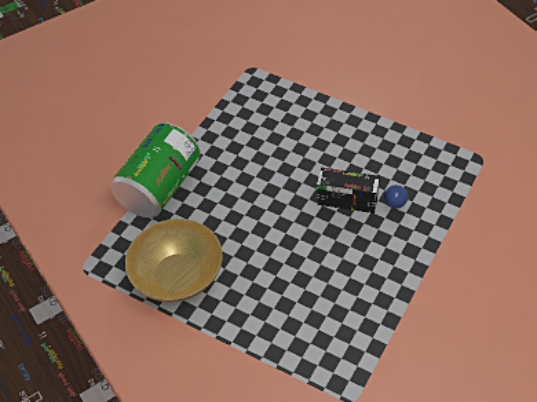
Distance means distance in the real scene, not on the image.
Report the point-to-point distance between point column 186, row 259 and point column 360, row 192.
Approx. 24 cm.
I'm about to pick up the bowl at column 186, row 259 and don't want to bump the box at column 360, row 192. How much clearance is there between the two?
Approx. 15 cm.
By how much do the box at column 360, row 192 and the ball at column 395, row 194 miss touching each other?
Approx. 1 cm.
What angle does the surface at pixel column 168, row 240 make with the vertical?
Approx. 48°.
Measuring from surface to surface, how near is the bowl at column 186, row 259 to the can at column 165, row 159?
Approx. 2 cm.
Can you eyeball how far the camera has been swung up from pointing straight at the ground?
Approx. 37°.
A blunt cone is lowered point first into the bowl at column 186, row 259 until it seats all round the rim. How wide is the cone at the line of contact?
Approx. 11 cm.
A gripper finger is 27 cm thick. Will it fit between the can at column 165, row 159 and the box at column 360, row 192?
No.
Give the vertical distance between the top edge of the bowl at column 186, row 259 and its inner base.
Approx. 3 cm.
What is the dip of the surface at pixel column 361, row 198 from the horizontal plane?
Approx. 90°.
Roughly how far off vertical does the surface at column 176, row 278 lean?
Approx. 90°.
